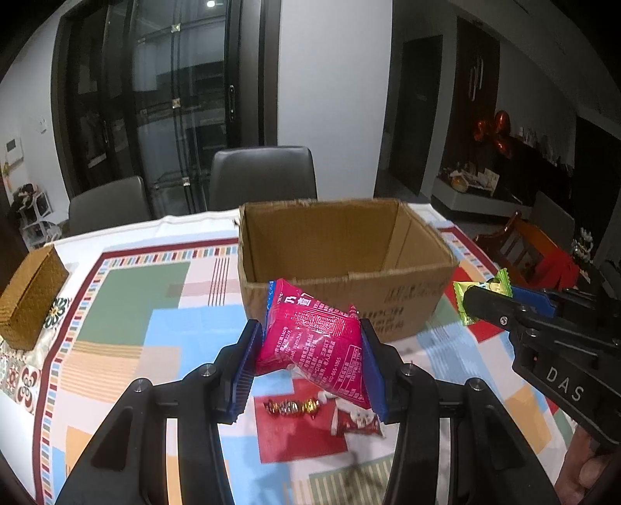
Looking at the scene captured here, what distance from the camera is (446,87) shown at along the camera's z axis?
1.605 metres

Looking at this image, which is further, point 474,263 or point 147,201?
point 147,201

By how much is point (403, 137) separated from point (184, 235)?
317.5cm

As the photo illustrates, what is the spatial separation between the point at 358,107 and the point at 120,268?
125.8 cm

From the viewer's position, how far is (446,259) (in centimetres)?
24.7

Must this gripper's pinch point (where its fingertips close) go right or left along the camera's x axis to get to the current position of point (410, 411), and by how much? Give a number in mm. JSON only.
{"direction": "right", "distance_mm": 30}

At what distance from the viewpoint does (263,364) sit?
9.8 centimetres

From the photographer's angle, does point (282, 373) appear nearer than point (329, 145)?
Yes

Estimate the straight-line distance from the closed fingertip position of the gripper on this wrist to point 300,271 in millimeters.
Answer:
246

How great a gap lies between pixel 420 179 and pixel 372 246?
2638 millimetres

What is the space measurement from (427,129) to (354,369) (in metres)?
2.915

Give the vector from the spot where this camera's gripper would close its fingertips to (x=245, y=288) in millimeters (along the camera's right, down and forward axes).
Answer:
(-51, -15, 58)

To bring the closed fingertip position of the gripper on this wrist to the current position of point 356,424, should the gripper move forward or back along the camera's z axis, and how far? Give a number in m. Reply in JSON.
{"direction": "forward", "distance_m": 0.080}

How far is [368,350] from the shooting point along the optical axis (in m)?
0.090

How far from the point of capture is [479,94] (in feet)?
4.746

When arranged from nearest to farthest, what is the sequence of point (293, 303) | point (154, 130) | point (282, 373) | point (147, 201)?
point (293, 303), point (282, 373), point (147, 201), point (154, 130)

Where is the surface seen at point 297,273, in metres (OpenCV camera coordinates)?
(-0.016, 0.014, 0.376)

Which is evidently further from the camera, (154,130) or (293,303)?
(154,130)

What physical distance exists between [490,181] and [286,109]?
7.356ft

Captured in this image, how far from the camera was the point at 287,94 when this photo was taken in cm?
96.8

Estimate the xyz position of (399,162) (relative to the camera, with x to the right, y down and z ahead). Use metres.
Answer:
(1.278, -1.416, 2.944)

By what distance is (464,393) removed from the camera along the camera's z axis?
6.1cm

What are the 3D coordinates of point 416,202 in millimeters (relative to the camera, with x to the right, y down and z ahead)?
(1235, -706, 2462)

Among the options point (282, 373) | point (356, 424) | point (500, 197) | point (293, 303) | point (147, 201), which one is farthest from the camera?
point (500, 197)

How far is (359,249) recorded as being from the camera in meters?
0.371

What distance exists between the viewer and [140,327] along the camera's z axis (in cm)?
30.5

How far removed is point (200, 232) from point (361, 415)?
0.498 metres
